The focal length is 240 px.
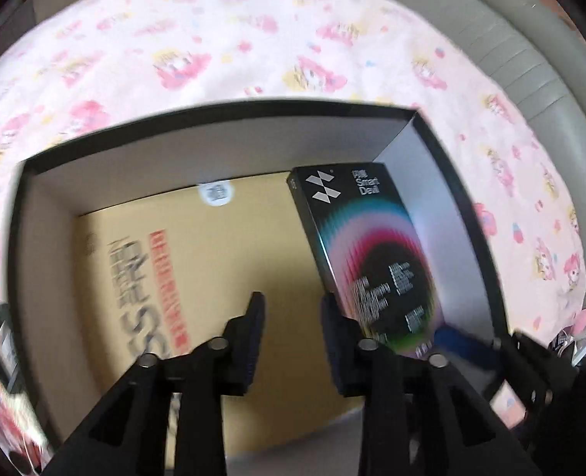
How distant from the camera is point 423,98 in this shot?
0.324 metres

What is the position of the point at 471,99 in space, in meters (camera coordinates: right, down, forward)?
(0.370, -0.287, 0.320)

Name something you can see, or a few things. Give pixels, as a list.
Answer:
- black-rimmed container (214, 111)
- flat tan cardboard box (230, 265)
- grey padded headboard (524, 65)
- pink cartoon-print blanket (253, 45)

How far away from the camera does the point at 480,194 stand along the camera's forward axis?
25.5 cm

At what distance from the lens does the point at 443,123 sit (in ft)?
0.991

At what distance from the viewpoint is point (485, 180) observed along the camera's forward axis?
0.263m

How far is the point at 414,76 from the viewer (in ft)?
1.135

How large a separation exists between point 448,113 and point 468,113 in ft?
0.170

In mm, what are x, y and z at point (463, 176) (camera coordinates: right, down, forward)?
(244, -88, 266)

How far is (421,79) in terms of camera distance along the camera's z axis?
0.343 metres

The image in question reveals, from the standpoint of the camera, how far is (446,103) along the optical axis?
31.8 centimetres

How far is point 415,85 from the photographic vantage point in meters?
0.336
